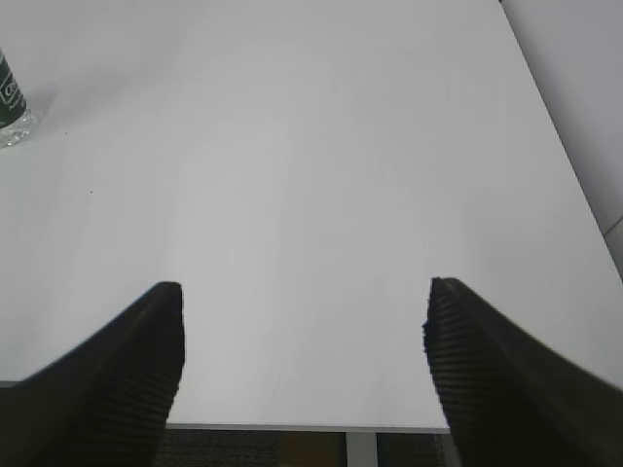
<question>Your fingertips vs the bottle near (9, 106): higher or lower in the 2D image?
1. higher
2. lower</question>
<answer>2</answer>
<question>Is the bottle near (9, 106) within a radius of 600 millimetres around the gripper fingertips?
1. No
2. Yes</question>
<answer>2</answer>
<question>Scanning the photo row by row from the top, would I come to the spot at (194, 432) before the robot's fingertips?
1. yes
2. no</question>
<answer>2</answer>
